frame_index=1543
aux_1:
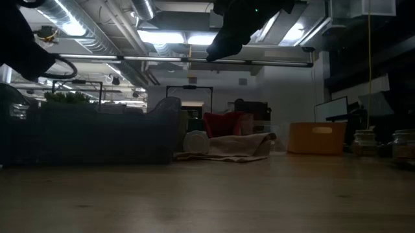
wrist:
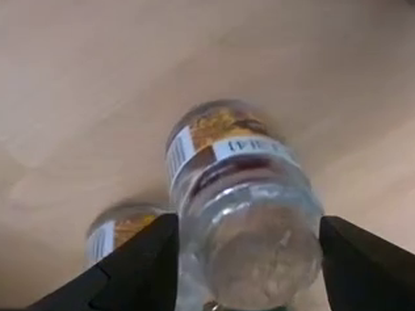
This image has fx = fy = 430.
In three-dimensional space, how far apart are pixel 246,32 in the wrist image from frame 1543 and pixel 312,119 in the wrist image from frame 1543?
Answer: 4.1 centimetres
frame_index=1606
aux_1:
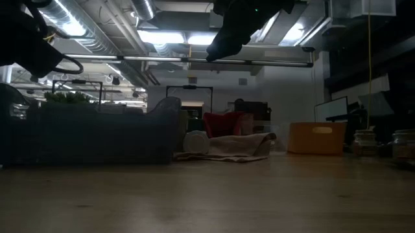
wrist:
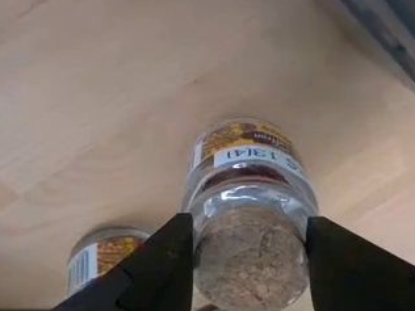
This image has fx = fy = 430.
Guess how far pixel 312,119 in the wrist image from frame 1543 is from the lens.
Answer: 15.1 centimetres
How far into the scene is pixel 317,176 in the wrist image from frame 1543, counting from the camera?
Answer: 16.5 centimetres
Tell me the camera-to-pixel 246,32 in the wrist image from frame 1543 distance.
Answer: 13.0 centimetres
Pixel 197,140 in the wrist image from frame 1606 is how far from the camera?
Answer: 15.6 centimetres
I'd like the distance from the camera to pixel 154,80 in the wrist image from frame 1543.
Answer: 13.4 centimetres
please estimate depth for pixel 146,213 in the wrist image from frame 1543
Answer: 15.7 centimetres
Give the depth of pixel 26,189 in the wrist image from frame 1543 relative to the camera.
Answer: 14.7 centimetres
